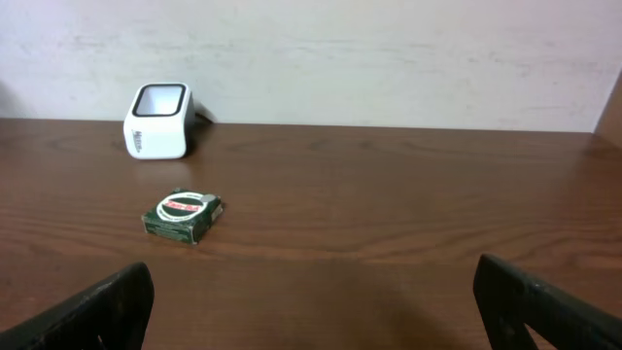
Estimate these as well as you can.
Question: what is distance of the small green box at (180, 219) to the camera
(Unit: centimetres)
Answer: 32.8 cm

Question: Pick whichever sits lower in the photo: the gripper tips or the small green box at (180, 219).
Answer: the gripper tips

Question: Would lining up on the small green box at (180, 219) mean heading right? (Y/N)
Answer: N

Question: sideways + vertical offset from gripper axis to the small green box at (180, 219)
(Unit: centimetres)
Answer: left 13.5 cm, down 10.8 cm

